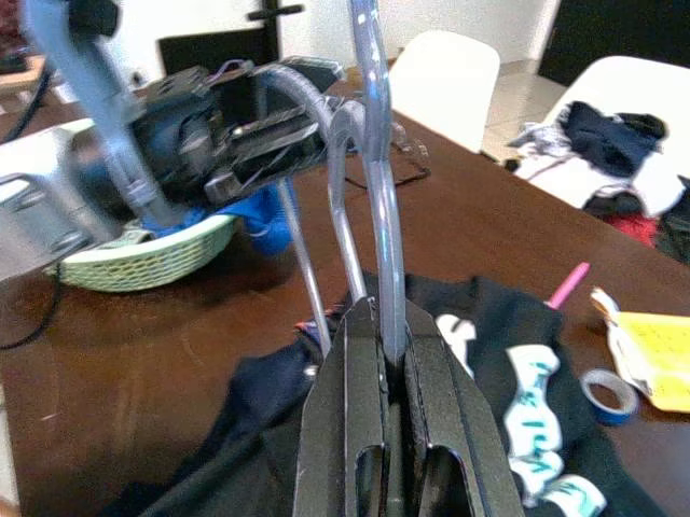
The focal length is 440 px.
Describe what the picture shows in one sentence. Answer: A robotic gripper with clear tubes reaches over dark clothing with white lettering on a brown table, with a basket, a roll of tape, a pink pen-like item and a yellow packet nearby, and white chairs behind.
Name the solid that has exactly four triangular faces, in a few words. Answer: A tetrahedron
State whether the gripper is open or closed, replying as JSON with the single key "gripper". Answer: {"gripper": "closed"}
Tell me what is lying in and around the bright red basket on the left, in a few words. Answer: The basket is pale green; blue material.
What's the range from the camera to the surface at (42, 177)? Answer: 18.3 cm
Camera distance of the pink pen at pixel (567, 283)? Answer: 45.4 cm
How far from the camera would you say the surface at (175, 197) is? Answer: 19.9 cm
